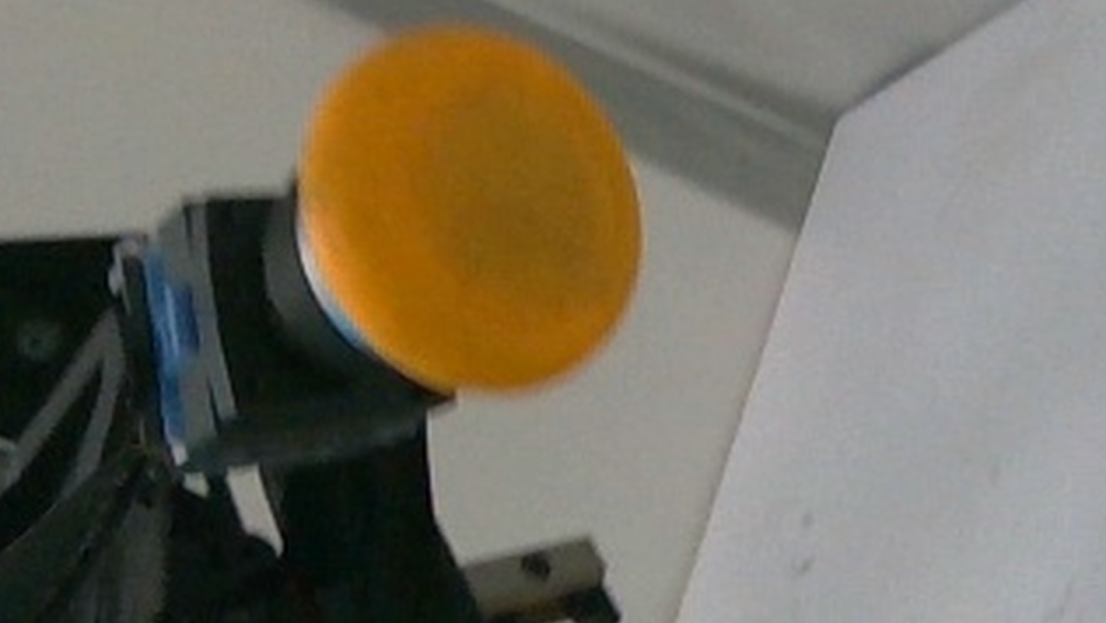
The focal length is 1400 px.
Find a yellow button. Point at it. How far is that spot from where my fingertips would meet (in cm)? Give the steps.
Where the fingertips would meet: pixel (679, 452), depth ~ 10.0 cm
Yellow button: pixel (463, 183), depth ~ 14.2 cm
Forward = object depth - fingertip depth = 14.2 - 10.0 = 4.2 cm
Right of the fingertips ~ -1.9 cm
Down from the fingertips ~ -1.8 cm
Total distance = sqrt(forward**2 + right**2 + down**2) = sqrt(4.2**2 + (-1.9)**2 + (-1.8)**2) = 4.9 cm
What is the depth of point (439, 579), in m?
0.237
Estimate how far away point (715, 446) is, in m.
0.913
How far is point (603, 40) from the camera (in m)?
0.946
